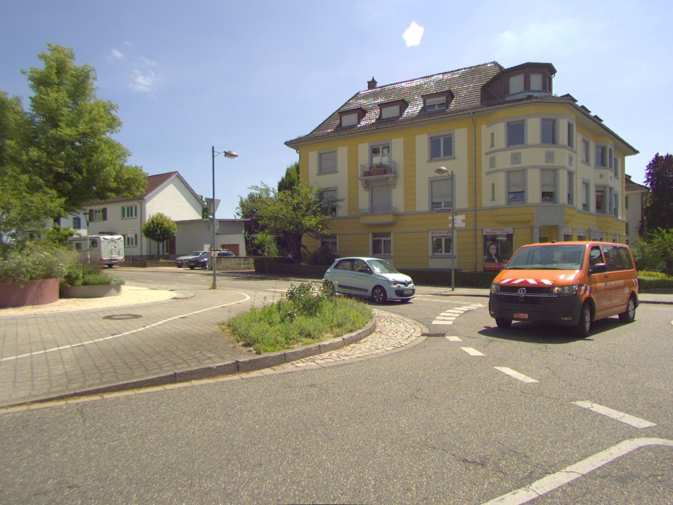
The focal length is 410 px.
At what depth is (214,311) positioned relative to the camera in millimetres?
9522

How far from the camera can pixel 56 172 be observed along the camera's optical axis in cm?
2479

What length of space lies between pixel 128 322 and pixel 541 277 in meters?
8.48

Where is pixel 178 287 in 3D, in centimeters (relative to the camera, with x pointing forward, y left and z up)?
(1568, 607, -128)

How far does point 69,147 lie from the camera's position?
79.9 ft

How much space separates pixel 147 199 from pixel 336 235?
77.2 feet

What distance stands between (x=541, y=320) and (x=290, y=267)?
1980 centimetres

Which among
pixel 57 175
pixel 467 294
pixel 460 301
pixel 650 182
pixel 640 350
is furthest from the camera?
pixel 650 182

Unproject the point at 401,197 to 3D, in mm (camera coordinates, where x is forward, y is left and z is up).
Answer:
(30549, -4785, 3859)

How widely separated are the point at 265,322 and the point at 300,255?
956 inches

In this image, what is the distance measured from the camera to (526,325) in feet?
30.5

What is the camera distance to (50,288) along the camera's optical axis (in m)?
10.8

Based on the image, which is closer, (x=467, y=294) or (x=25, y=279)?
(x=25, y=279)

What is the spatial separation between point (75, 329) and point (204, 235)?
35.7m

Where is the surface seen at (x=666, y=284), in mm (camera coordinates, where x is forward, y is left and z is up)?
(24653, -19237, -1789)

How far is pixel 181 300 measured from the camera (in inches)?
452

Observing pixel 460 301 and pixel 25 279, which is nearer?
pixel 25 279

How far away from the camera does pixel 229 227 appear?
147ft

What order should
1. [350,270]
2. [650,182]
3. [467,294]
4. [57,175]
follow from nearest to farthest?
[350,270]
[467,294]
[57,175]
[650,182]

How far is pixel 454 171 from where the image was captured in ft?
94.4

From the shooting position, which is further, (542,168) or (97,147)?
(542,168)

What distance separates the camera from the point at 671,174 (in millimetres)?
45813

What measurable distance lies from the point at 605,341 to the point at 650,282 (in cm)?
2004
